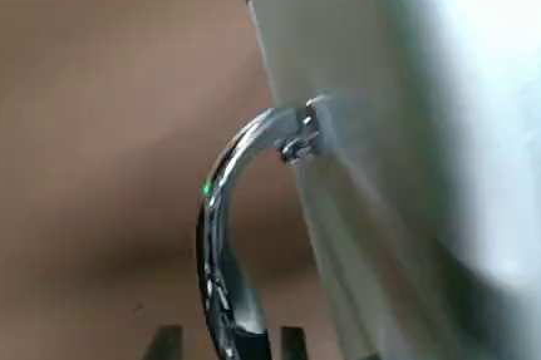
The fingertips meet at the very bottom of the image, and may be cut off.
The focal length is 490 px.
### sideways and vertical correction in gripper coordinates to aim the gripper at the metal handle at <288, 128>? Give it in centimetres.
1.9 to the right / 7.2 up

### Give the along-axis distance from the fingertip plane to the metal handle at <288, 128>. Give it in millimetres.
33

